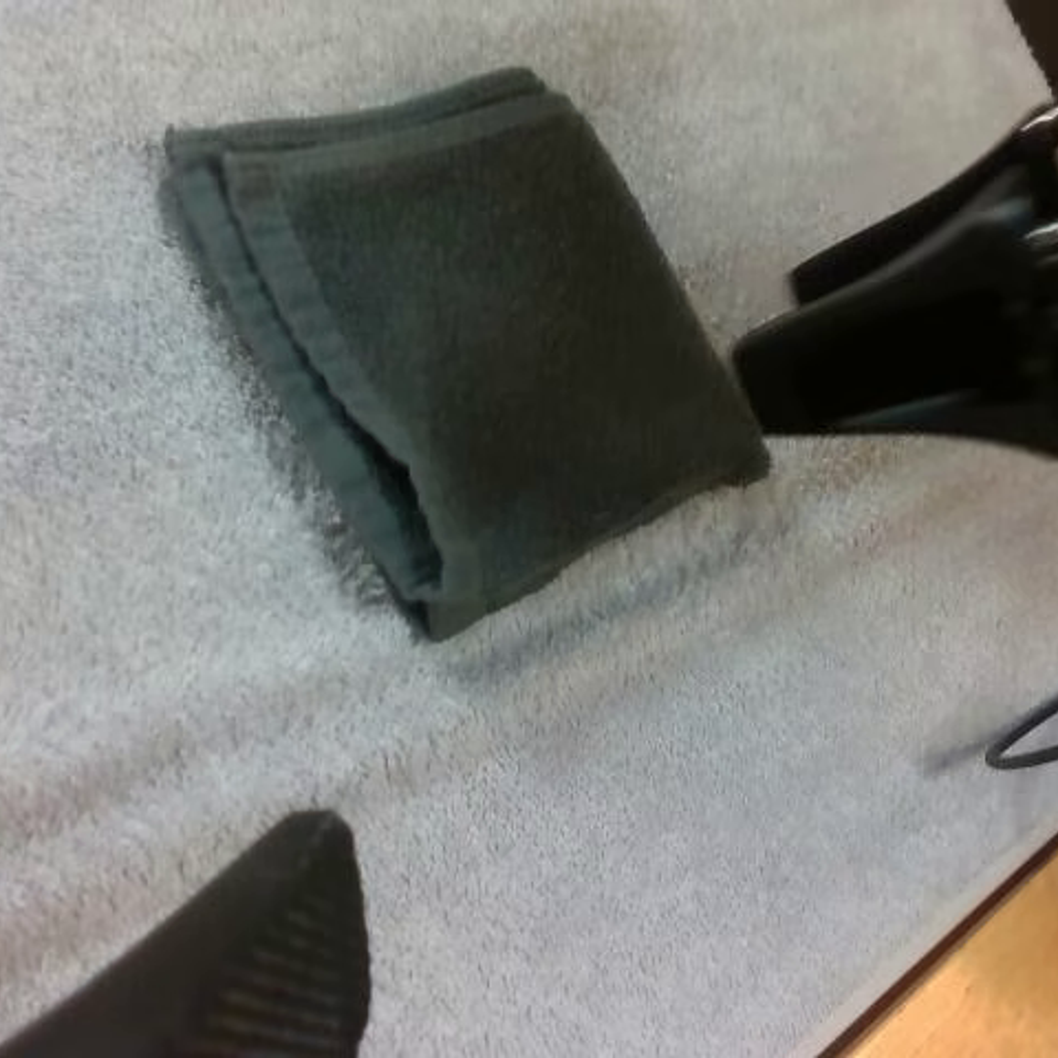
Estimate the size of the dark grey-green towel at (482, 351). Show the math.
Physical span ≈ 15.0 cm
Edges: (354, 116), (589, 547)
Span in the image = √((589 - 354)² + (547 - 116)²) = 491 px
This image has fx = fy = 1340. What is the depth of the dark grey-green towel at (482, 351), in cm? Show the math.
Distance = focal length × physical span / span in the image = 1340 × 15.0 / 491 = 40.9 cm
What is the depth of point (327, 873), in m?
0.094
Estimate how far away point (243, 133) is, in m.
0.390
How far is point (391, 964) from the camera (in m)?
0.348
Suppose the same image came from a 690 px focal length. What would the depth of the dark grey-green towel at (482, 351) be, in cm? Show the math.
Distance = focal length × physical span / span in the image = 690 × 15.0 / 491 = 21.1 cm
